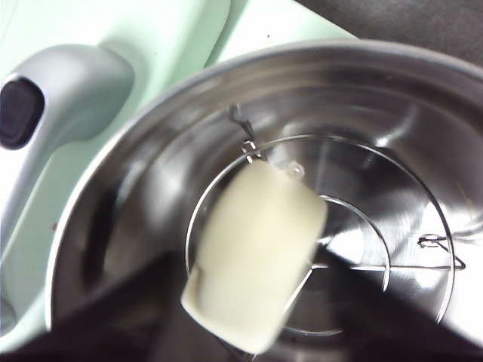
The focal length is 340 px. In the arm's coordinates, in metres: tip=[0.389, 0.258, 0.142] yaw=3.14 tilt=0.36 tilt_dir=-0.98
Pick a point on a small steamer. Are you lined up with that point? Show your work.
Small steamer: pixel (329, 137)
Where the gripper would land: (250, 261)
Error right in the image ≈ 0.027 m
Error up in the image ≈ 0.045 m
Image right, in the arm's axes = (cos(yaw), sin(yaw)) = (cos(3.14), sin(3.14)) = (-1.000, 0.002)
Image up, in the arm's axes = (-sin(yaw), cos(yaw)) = (-0.002, -1.000)
Move = error right · image right + error up · image up = 0.027 · (-1.000, 0.002) + 0.045 · (-0.002, -1.000) = (-0.027, -0.045) m
Goal = tip + move = (0.389, 0.258) + (-0.027, -0.045) = (0.362, 0.213) m
Distance to move = √((-0.027)² + (-0.045)²) = 0.052 m
Lined up (within 0.02 m)? 0.052 ≥ 0.02, so no
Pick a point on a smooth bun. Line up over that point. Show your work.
Smooth bun: pixel (253, 257)
Where the gripper would land: (250, 261)
Error right in the image ≈ 0.004 m
Error up in the image ≈ 0.007 m
Image right, in the arm's axes = (cos(yaw), sin(yaw)) = (cos(3.14), sin(3.14)) = (-1.000, 0.002)
Image up, in the arm's axes = (-sin(yaw), cos(yaw)) = (-0.002, -1.000)
Move = error right · image right + error up · image up = 0.004 · (-1.000, 0.002) + 0.007 · (-0.002, -1.000) = (-0.004, -0.007) m
Goal = tip + move = (0.389, 0.258) + (-0.004, -0.007) = (0.385, 0.251) m
Distance to move = √((-0.004)² + (-0.007)²) = 0.008 m
Lined up to begin with (within 0.02 m)? 0.008 < 0.02, so yes
